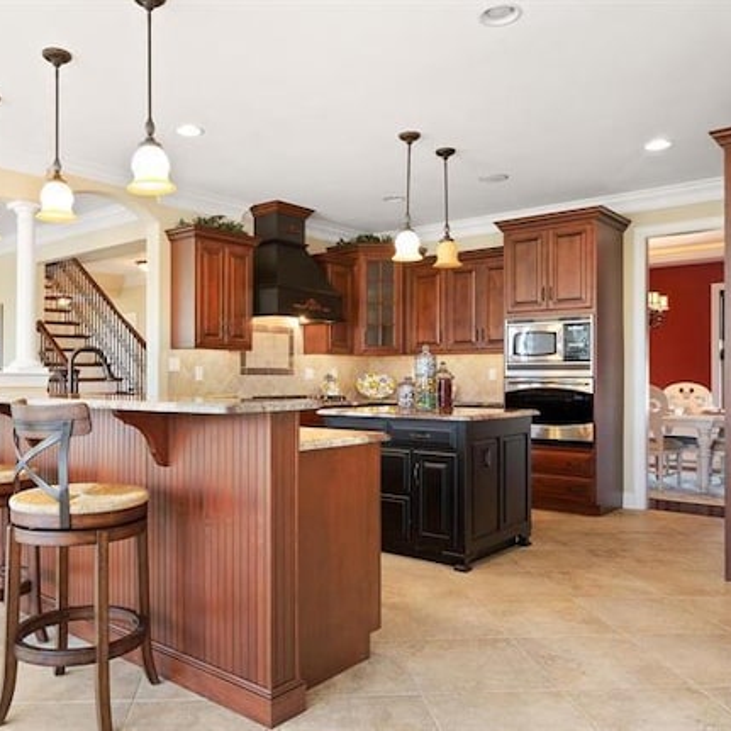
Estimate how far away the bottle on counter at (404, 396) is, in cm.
468.0
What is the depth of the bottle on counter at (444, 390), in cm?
445.3
